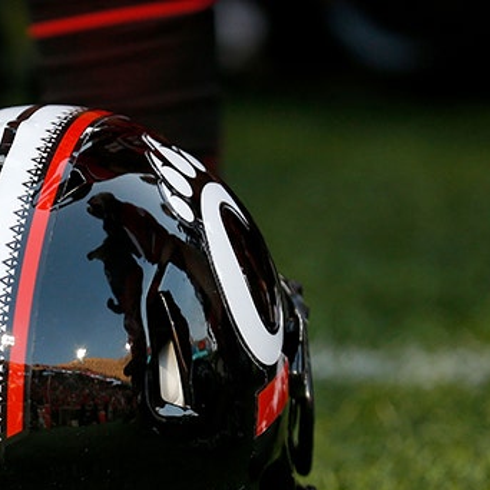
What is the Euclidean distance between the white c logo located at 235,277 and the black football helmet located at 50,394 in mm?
108 mm
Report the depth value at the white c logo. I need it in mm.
1066 mm
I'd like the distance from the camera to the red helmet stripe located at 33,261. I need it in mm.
1030 mm
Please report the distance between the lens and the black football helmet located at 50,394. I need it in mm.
1023 mm
